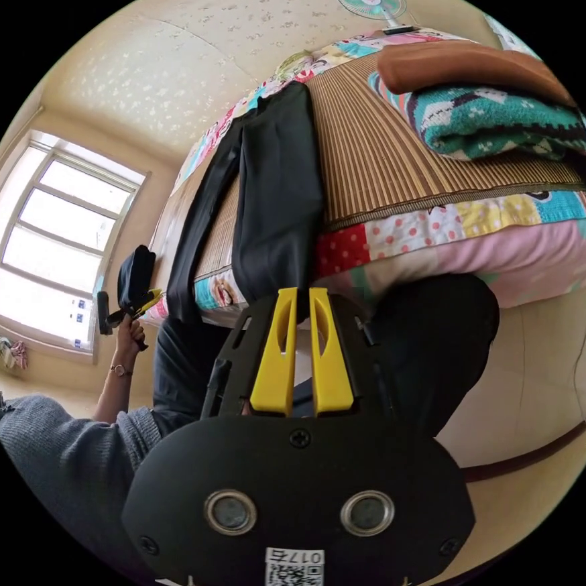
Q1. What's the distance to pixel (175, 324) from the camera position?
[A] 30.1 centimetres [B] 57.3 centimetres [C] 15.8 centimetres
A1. B

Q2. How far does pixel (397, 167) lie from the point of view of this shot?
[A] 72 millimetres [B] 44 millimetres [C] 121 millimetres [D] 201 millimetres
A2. D

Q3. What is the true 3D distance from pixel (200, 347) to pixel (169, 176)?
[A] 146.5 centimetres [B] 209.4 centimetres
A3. B

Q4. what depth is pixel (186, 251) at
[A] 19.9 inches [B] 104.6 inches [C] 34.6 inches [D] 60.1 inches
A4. A

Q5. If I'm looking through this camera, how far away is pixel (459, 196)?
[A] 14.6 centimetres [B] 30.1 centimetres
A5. A

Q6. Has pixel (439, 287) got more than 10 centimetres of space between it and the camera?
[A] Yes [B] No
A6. A

